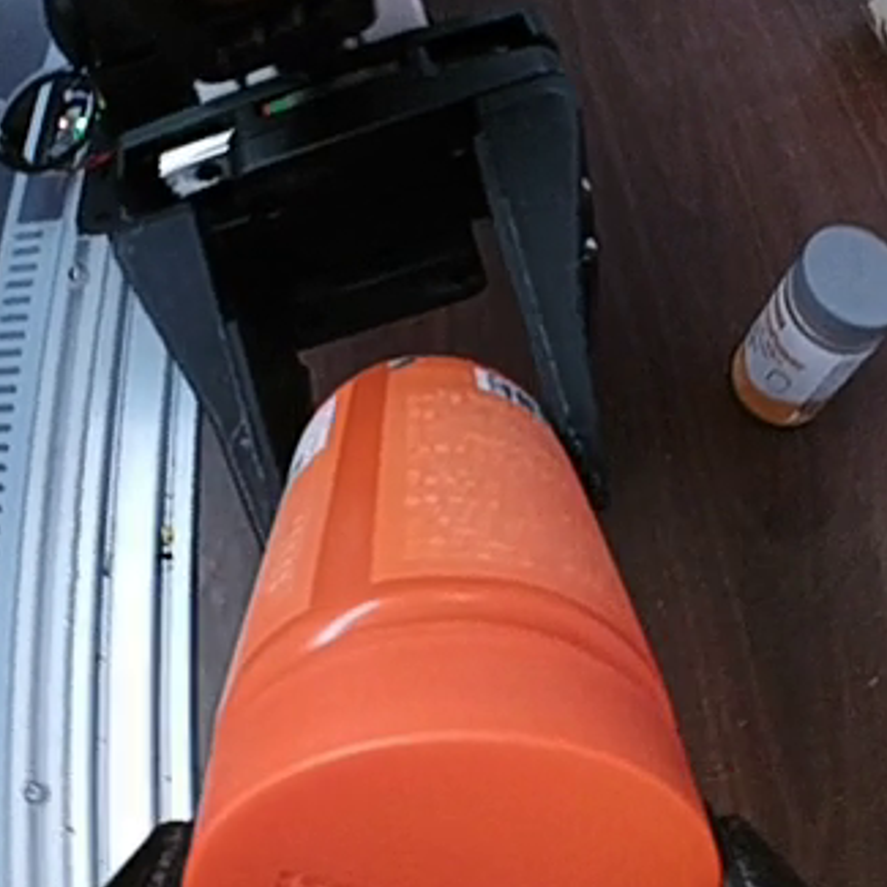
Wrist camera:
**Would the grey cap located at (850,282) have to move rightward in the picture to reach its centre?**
No

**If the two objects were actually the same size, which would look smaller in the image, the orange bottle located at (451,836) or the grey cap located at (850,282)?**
The grey cap

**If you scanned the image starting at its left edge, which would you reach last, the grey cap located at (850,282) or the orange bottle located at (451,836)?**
The grey cap

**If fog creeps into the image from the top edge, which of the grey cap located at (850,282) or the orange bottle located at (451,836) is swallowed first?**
The grey cap

